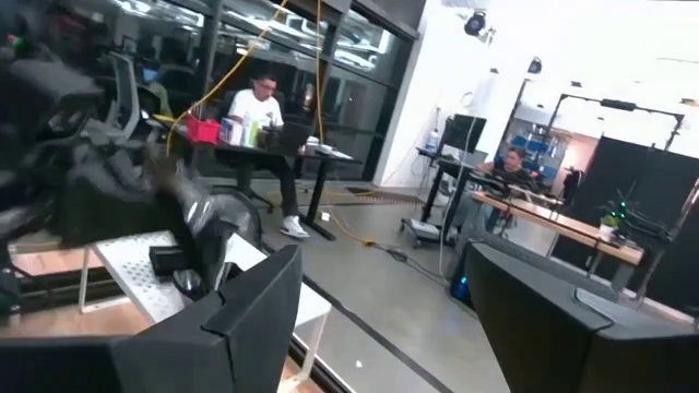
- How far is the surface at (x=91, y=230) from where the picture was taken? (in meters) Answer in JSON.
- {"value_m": 0.24}
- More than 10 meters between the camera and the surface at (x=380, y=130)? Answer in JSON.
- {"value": false}
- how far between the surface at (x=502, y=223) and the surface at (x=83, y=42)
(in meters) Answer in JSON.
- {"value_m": 4.07}
